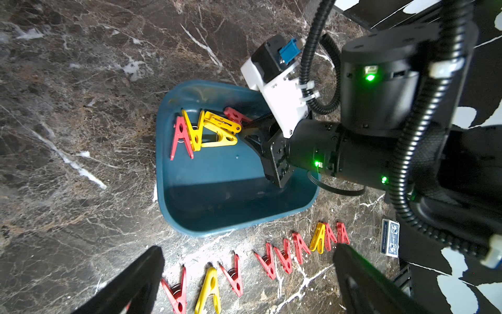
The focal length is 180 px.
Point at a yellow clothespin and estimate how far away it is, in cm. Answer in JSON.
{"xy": [318, 240], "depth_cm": 36.2}
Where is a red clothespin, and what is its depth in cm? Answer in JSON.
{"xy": [180, 127], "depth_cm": 24.1}
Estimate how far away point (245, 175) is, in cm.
29.4
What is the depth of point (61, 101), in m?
0.190
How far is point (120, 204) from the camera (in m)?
0.211
